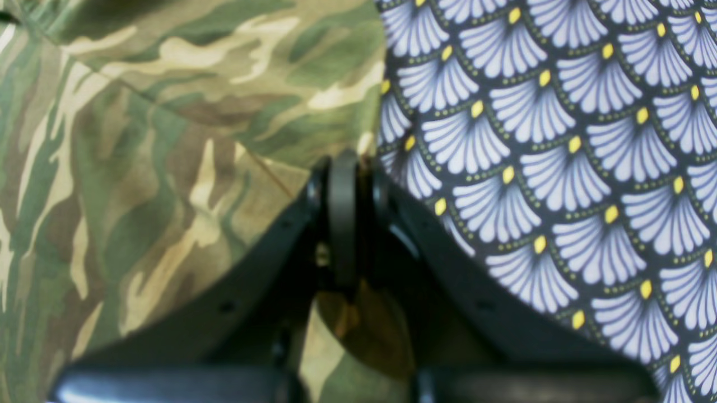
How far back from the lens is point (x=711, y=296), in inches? Approx. 4.0 in.
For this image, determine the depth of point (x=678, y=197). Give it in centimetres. Approx. 10.6 cm.
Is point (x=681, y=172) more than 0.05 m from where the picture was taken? Yes.
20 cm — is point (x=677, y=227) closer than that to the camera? Yes.
